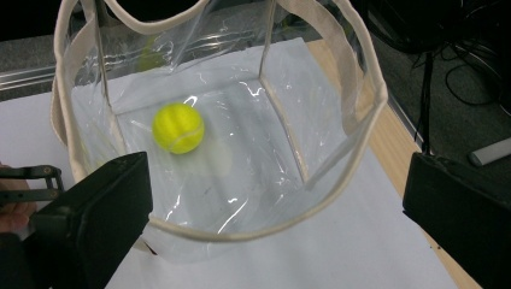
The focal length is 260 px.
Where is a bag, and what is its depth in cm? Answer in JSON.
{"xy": [221, 58], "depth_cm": 43.4}
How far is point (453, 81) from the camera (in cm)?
137.3
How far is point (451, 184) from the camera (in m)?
0.071
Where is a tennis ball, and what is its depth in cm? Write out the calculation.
Position in the image: (177, 123)
Edges: (152, 128), (204, 128)
Size in pixels = 204 - 152 = 52 px
Actual size ≈ 6.5 cm
Distance from the camera = focal length * actual size / size in pixels = 260 * 6.5 / 52 = 32.5 cm
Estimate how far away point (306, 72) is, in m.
0.456
